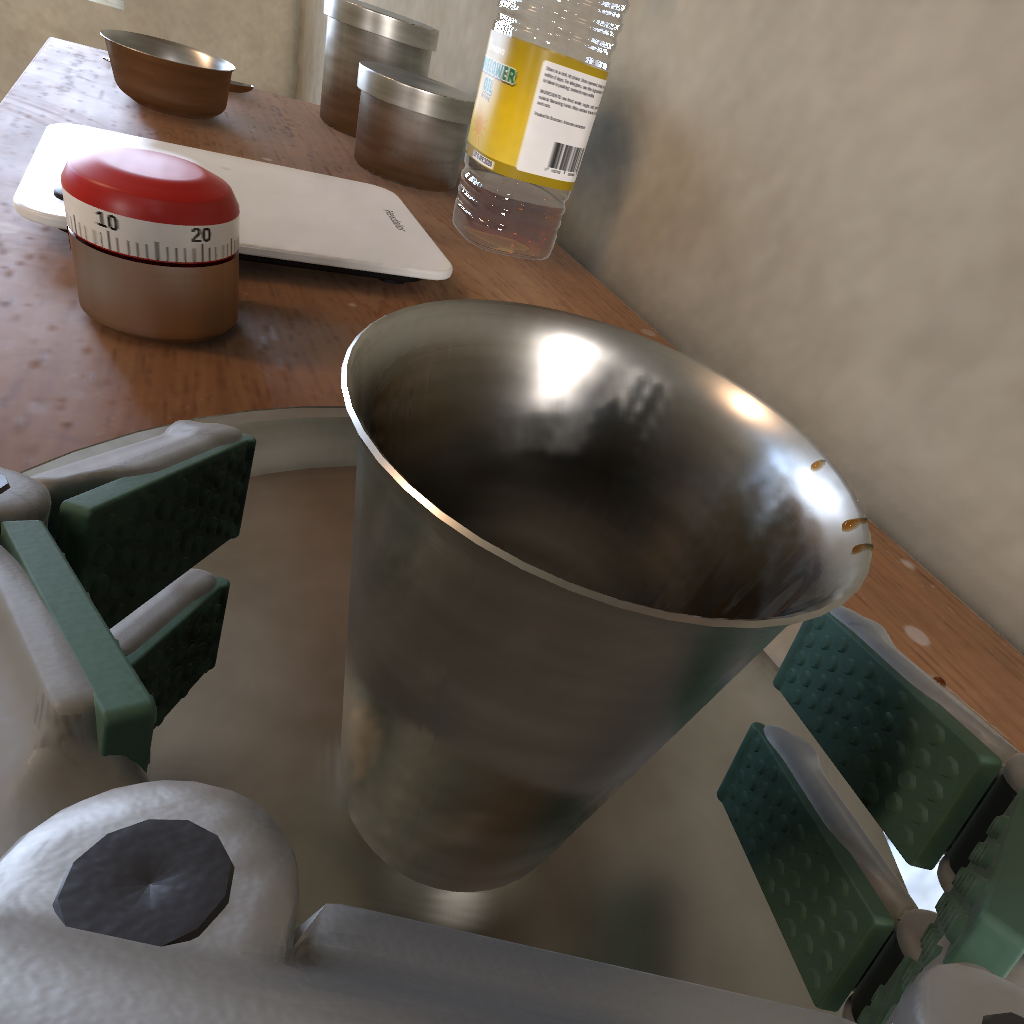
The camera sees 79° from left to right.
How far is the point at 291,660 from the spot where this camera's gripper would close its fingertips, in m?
0.07

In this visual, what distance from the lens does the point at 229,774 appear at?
0.13 meters

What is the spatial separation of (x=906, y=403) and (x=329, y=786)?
311 millimetres

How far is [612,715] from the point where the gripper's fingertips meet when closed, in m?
0.05

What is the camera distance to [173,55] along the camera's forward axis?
1.860ft

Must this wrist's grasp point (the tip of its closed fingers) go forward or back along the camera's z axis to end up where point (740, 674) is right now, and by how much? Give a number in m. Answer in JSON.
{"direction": "forward", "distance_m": 0.075}

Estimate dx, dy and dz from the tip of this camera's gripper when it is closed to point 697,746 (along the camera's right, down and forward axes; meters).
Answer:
(0.053, 0.042, 0.048)

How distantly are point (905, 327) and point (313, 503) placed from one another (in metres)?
0.29

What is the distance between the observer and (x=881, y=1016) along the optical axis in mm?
75

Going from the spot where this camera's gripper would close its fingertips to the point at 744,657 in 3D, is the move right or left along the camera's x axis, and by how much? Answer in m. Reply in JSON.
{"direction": "right", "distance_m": 0.029}

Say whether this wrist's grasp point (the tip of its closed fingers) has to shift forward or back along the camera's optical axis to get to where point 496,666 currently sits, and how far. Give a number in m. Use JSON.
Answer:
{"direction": "back", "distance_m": 0.054}

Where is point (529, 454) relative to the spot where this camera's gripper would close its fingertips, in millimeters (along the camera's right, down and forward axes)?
(4, -37, 3)

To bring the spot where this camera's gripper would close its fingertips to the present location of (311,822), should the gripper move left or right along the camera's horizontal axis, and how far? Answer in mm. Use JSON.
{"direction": "left", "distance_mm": 42}

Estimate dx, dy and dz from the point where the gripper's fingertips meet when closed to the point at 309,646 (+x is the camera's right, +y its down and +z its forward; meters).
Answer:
(-0.053, 0.011, 0.037)

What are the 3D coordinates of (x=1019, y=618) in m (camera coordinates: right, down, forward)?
(0.220, 0.046, 0.267)

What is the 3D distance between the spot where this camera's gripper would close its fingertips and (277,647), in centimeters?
7.1

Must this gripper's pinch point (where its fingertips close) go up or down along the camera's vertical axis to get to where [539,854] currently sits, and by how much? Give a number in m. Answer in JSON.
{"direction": "down", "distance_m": 0.040}

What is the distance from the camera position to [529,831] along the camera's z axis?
0.10m

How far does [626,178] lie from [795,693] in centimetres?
47.1

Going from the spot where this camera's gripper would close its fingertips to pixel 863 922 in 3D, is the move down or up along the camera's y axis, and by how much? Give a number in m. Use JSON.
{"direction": "down", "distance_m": 0.037}
